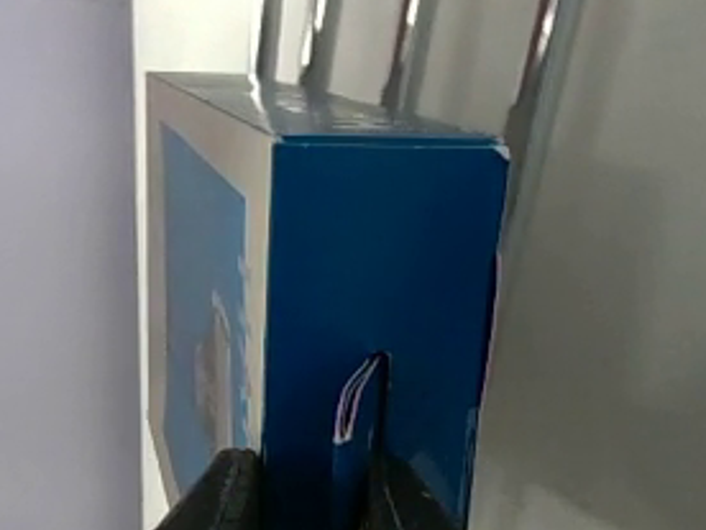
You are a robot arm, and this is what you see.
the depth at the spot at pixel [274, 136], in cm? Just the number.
13.3
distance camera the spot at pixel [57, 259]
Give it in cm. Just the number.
66.8
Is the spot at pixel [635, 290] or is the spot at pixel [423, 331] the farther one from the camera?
spot at pixel [635, 290]
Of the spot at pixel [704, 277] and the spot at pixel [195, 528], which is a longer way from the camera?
spot at pixel [704, 277]
